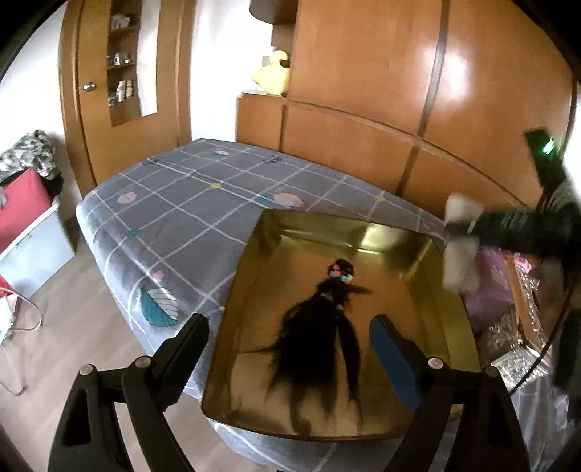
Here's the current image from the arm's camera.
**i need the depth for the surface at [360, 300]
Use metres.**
0.271

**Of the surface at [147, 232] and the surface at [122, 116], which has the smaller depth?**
surface at [147, 232]

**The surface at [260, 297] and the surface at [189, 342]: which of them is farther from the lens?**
surface at [260, 297]

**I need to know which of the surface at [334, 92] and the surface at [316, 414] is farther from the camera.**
surface at [334, 92]

